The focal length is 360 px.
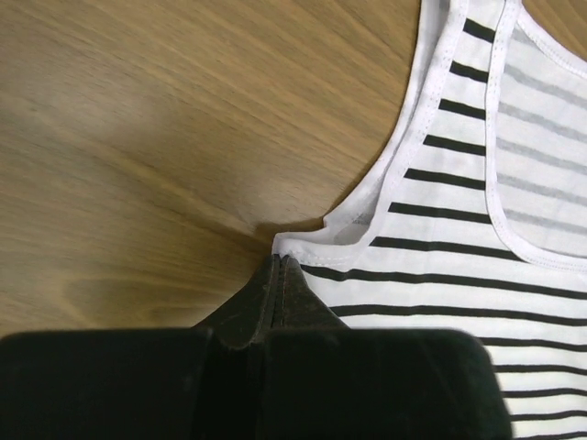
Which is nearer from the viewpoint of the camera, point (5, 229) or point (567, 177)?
point (5, 229)

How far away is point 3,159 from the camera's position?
13.0 centimetres

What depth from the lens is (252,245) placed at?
0.17 m

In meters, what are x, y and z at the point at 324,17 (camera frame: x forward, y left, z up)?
(0.158, -0.012, 0.092)

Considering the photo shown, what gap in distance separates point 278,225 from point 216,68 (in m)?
0.07

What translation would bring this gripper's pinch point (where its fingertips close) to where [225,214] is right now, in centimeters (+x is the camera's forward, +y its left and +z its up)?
(0.9, 2.5, 2.1)

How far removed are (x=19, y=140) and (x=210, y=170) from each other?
6.9 centimetres

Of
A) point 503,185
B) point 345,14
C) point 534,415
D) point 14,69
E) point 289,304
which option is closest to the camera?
point 289,304

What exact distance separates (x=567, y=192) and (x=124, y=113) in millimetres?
251

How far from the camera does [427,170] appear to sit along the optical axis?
183 mm

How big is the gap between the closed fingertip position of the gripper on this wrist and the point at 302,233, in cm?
2.5

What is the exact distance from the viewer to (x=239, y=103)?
15.3 centimetres

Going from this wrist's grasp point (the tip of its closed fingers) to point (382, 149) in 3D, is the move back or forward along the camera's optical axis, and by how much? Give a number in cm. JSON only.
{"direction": "forward", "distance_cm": 2.8}

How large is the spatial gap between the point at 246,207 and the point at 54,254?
78 millimetres

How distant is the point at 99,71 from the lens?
134 millimetres

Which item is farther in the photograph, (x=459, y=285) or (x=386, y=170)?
(x=459, y=285)

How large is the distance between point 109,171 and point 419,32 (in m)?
0.15

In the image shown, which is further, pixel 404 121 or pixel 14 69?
pixel 404 121

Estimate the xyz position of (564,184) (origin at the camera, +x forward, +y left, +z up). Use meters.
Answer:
(0.219, -0.166, 0.025)

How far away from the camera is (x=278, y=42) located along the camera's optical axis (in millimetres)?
153

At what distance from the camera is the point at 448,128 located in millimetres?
181

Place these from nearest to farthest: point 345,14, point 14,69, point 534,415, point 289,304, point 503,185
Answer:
point 289,304
point 14,69
point 345,14
point 503,185
point 534,415

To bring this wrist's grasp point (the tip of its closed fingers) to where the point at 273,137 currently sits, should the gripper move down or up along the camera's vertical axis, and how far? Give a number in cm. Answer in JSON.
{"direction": "up", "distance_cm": 5.5}

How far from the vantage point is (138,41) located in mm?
137

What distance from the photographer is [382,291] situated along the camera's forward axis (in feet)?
0.61

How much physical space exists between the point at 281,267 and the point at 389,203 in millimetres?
77

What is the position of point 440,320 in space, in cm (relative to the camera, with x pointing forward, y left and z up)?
(20.7, -8.4, -5.5)
